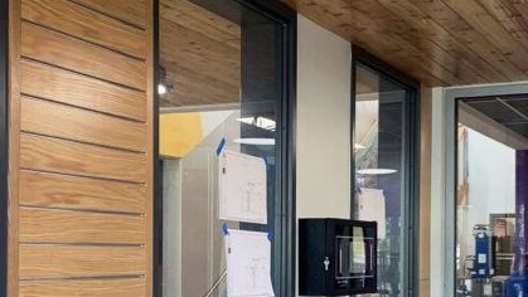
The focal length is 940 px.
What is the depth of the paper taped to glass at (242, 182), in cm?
361.1
